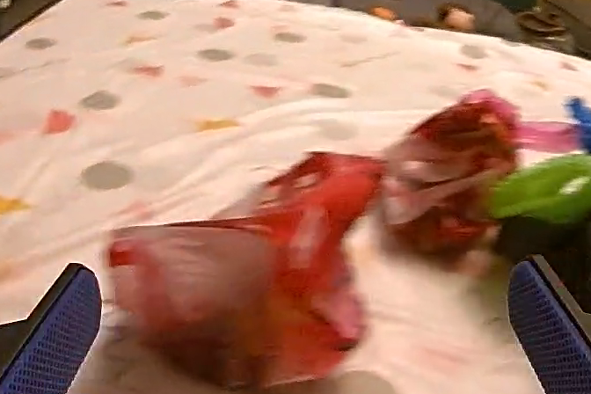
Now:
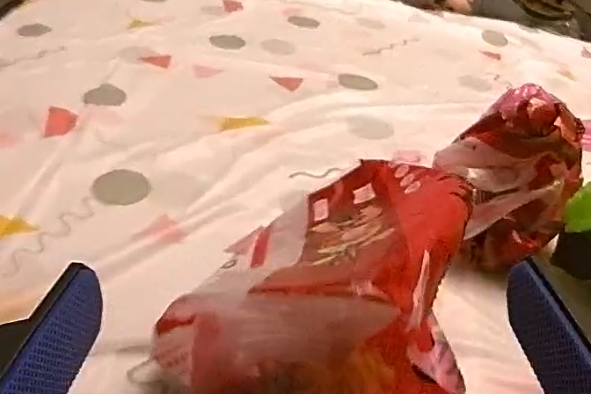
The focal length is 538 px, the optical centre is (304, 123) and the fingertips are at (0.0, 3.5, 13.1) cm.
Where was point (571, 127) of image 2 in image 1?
[505, 124]
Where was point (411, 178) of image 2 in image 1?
[345, 165]
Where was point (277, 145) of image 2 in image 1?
[247, 144]
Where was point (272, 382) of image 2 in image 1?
[200, 318]
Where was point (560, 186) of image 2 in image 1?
[492, 176]
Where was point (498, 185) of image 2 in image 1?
[435, 176]
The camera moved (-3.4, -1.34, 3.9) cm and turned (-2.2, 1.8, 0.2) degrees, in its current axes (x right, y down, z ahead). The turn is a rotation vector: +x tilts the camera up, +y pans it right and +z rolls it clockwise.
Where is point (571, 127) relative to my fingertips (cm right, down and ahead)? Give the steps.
Match in image 1: (505, 124)
Lens distortion: too large to triangulate
Depth by eye ≈ 25.5 cm
Right of the camera ≈ 13.8 cm
Down from the camera ≈ 0.2 cm
From the fingertips = (right, down, depth) - fingertips = (13.8, 0.2, 25.5) - (0.0, 3.5, 13.1) = (13.8, -3.3, 12.4) cm
Between the fingers? no
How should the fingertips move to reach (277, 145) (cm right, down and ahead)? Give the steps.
Match in image 1: (247, 144)
Lens distortion: small
With the camera's turn undone = (247, 144) rotated by (2.2, -1.8, -0.2) degrees = (230, 124)
Disparity in x = 230 - 277 = -47 px
Pixels from centre = 230 - 304 = -74 px
Depth = (focal length · move right - pixels from centre · move ahead) / disparity = (538 · (-3.4) - (-74) · 3.9) / (-47) = (-1829.2 - (-288.6)) / (-47) = -1540.6 / (-47) = 32.8 cm
Right of the camera = (x - centre x) · depth / focal length = (277 - 304) · 32.8 / 538 = -1.6 cm
Down from the camera = (y - centre y) · depth / focal length = (145 - 123) · 32.8 / 538 = 1.3 cm
From the fingertips = (right, down, depth) - fingertips = (-1.6, 1.3, 32.8) - (0.0, 3.5, 13.1) = (-1.6, -2.2, 19.7) cm
Between the fingers? no
